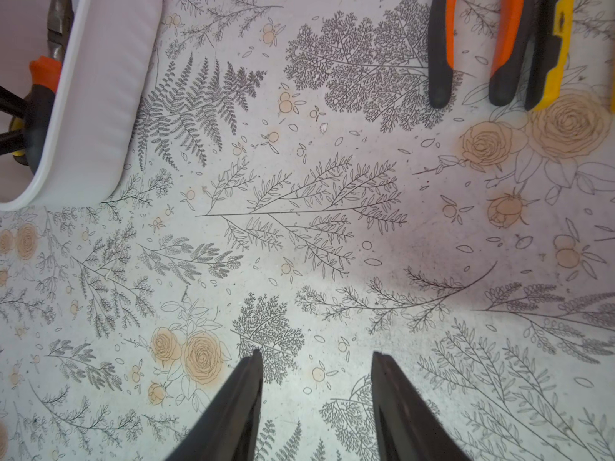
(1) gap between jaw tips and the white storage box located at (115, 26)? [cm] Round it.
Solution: roughly 27 cm
